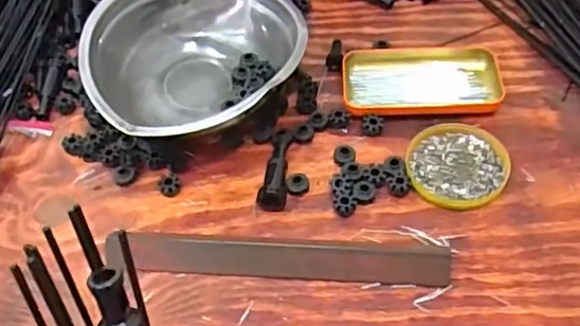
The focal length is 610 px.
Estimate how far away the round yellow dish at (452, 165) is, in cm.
51.0
